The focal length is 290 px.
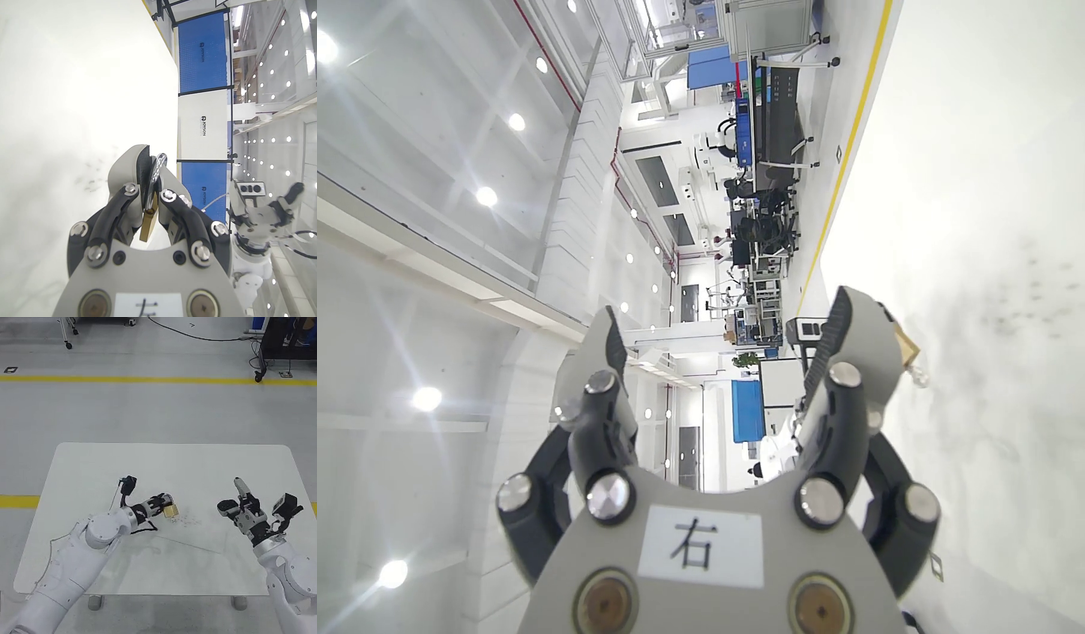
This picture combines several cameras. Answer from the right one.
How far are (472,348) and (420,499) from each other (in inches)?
69.55

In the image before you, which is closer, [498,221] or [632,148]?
[498,221]

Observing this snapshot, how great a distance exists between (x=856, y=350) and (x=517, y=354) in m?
4.688

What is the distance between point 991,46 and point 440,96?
4971 millimetres

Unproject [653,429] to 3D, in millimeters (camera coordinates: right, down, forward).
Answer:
(-1263, 3310, 7022)

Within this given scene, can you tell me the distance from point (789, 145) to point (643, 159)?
4739 millimetres

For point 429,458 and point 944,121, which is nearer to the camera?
point 944,121

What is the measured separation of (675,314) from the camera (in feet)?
26.762

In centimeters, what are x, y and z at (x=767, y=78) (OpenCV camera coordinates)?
(61.7, -211.9, 272.7)

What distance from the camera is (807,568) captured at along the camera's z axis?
59 mm

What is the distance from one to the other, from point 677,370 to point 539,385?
4113mm

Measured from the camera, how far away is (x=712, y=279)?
7.915 meters

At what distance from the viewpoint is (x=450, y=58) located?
3164 millimetres

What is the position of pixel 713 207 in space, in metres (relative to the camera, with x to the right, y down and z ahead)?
(0.236, -2.227, 7.095)

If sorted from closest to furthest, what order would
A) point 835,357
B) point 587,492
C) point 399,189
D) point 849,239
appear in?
point 587,492
point 835,357
point 849,239
point 399,189

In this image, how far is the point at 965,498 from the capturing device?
10.94 inches

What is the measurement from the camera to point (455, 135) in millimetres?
3325

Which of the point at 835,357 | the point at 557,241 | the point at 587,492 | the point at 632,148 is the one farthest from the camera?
the point at 632,148

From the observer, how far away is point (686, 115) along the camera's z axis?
631.1 centimetres

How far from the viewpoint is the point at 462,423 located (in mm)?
3269

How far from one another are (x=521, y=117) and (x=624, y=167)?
266.4cm

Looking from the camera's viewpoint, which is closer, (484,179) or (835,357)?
(835,357)

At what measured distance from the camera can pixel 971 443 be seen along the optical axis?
274mm
